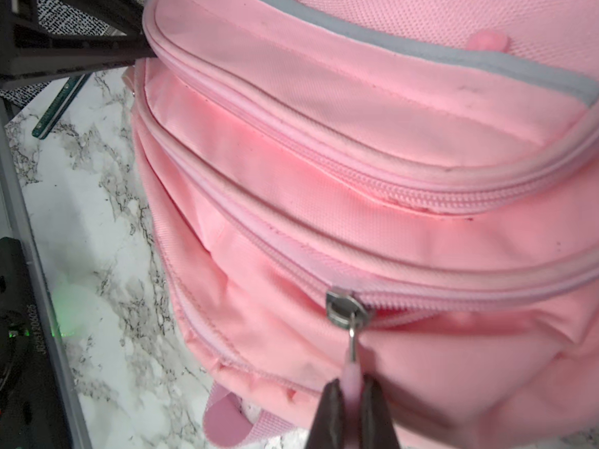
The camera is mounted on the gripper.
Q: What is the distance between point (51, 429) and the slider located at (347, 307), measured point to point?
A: About 10.4 in
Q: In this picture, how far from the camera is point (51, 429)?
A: About 10.5 in
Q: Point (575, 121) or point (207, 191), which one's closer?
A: Point (575, 121)
